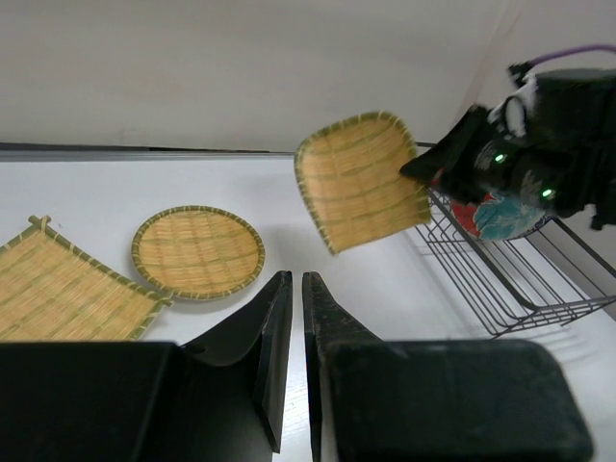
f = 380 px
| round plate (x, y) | [197, 252] |
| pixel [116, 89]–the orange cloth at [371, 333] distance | not found |
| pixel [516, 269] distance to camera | 730 millimetres |
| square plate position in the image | [58, 294] |
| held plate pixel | [361, 179] |
